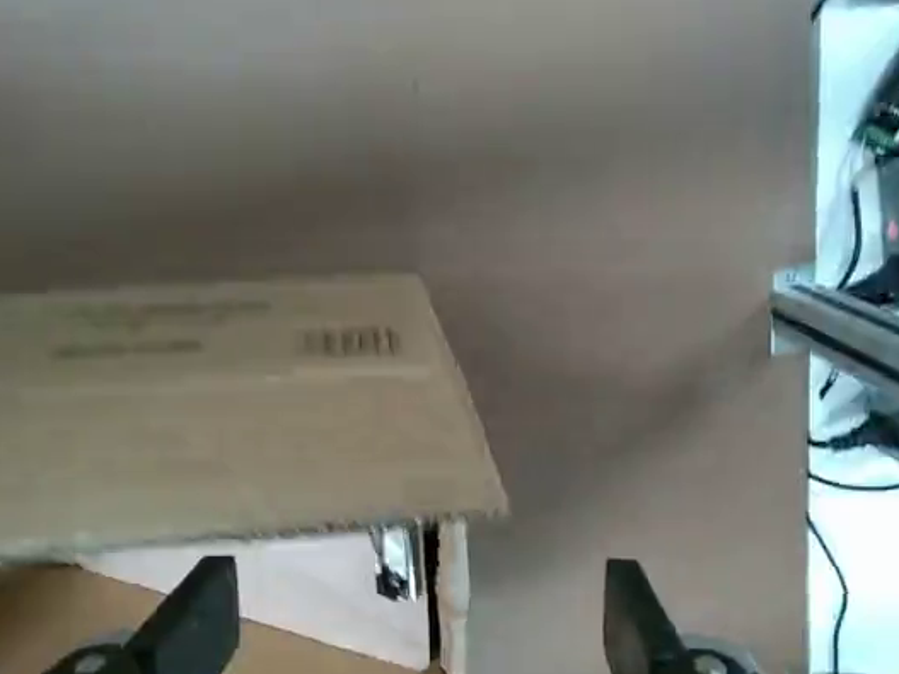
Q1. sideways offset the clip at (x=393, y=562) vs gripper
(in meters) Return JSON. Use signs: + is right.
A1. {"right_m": -0.038}

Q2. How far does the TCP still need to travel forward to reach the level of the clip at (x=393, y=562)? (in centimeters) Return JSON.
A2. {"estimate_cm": 24.6}

